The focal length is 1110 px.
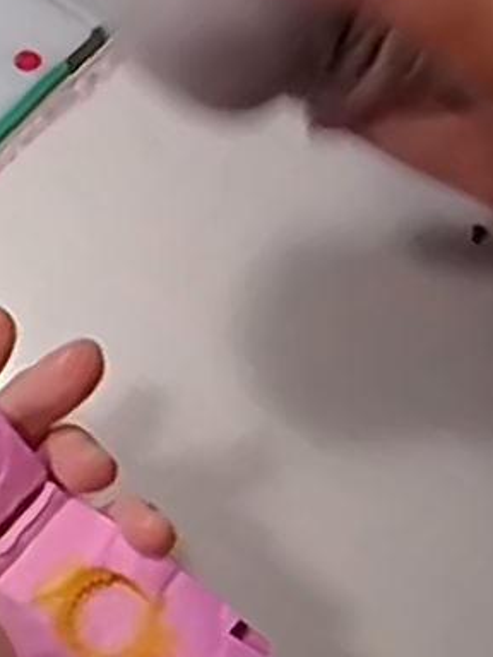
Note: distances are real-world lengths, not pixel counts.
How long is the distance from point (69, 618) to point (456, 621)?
0.140m

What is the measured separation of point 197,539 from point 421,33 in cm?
17.7

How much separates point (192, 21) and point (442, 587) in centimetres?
20.2

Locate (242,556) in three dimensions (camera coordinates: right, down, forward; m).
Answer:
(-0.002, 0.072, 0.359)

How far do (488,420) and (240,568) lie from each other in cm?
10.4

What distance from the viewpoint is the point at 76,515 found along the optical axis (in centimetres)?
29.0

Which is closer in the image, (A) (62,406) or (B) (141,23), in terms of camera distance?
(B) (141,23)

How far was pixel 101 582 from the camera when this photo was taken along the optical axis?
0.281 m

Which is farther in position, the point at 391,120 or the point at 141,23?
the point at 391,120

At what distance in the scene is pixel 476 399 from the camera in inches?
15.59

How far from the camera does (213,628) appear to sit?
0.913ft

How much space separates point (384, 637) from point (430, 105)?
0.553 feet

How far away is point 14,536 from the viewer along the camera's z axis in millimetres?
289

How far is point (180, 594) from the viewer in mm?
281

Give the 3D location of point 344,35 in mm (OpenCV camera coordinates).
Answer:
(25, -75, 277)

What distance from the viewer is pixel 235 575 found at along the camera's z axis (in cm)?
35.5

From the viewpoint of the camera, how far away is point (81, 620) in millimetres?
277

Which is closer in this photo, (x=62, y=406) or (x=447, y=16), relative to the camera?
(x=447, y=16)

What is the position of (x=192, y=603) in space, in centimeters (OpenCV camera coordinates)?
(-1.3, 6.7, 28.0)

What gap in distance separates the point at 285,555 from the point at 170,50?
17.1cm

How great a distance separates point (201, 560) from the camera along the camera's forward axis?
35.5 centimetres
